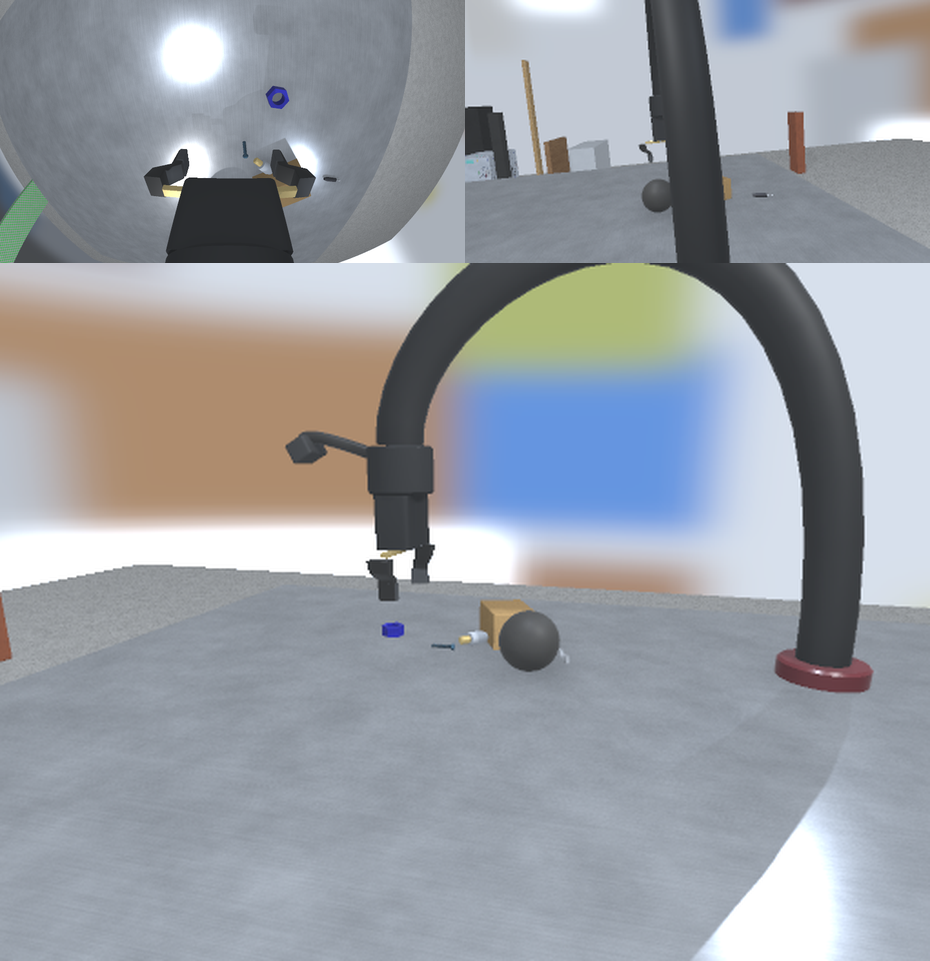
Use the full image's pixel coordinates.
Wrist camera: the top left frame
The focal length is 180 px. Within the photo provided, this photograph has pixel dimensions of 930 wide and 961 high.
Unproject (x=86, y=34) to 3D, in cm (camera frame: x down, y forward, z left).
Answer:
(-14.1, 16.9, 21.1)

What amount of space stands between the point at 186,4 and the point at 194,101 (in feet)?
0.412

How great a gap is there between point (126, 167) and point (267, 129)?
26.2cm

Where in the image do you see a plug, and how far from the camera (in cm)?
(263,166), 26.8 cm

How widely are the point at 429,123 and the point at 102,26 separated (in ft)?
8.804

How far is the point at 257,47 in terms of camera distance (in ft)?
0.649

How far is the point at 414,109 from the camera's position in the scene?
1.086m

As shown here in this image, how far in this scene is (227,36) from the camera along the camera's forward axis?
190 mm

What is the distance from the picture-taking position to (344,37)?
186mm

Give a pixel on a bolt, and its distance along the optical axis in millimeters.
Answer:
(245, 154), 267 millimeters

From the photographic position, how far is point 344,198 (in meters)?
0.354

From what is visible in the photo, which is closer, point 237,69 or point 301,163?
point 237,69

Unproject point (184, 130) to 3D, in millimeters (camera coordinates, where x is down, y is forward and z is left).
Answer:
(-1, 252, 69)

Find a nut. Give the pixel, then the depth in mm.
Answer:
(279, 102), 226 mm

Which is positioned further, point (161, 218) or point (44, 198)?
point (44, 198)

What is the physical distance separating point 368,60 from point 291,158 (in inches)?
8.05

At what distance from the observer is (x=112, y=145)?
0.262 metres

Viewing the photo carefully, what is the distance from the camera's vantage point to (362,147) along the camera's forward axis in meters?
0.278

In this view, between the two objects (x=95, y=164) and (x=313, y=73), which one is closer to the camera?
(x=313, y=73)

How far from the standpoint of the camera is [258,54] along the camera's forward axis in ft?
0.664
